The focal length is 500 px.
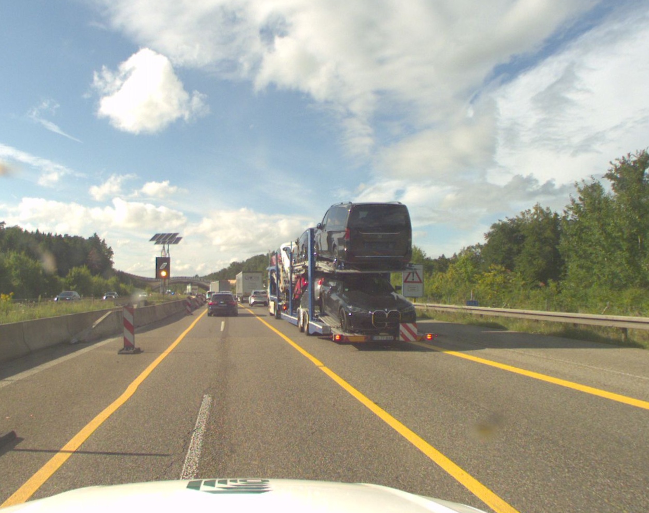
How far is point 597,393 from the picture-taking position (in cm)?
802

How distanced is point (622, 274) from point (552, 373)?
2701 cm

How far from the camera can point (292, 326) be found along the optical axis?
2096 centimetres

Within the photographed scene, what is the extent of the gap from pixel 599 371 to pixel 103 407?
8678 mm

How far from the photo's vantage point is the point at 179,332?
17.8 meters

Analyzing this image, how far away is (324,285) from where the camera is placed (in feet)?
54.0

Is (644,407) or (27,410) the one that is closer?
(27,410)

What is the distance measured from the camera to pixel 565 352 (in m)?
13.0

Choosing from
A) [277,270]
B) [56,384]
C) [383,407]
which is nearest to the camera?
[383,407]

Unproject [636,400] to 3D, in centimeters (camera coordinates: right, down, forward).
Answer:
(402, 192, 765)

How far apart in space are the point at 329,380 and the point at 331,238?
7.92 m

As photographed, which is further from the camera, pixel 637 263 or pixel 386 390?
pixel 637 263

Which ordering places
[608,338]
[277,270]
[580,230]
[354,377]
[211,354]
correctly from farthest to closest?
[580,230] > [277,270] > [608,338] > [211,354] > [354,377]

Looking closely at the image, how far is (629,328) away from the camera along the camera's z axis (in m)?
17.6

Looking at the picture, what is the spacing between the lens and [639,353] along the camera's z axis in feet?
42.4

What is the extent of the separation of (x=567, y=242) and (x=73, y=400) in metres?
34.8

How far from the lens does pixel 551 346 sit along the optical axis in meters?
14.3

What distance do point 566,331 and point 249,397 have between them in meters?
13.2

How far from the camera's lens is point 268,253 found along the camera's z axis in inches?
1250

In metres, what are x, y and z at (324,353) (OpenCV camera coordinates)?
(-0.12, 2.34, 12.47)

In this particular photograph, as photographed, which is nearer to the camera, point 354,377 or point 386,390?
point 386,390

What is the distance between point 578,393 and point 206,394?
17.3 ft

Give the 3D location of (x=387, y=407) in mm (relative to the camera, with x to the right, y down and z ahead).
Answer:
(740, 1923, 6691)
